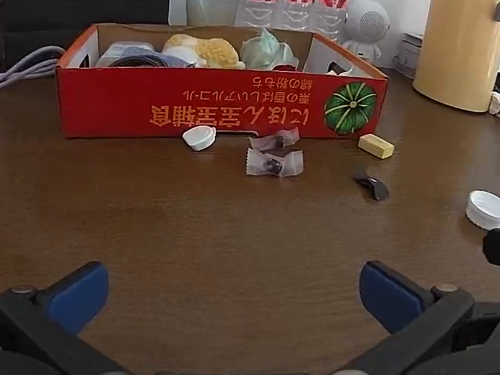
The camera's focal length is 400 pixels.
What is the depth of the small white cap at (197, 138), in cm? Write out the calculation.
True size ~ 3.0 cm
Opposite edges: (186, 144), (216, 129)
Size in the image = sqrt((216 - 186)**2 + (144 - 129)**2) = 34 px
Distance = focal length * true size / size in the image = 400 * 3.0 / 34 = 35.3 cm
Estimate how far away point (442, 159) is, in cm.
39.9
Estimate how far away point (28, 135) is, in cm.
36.0
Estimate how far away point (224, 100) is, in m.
0.368
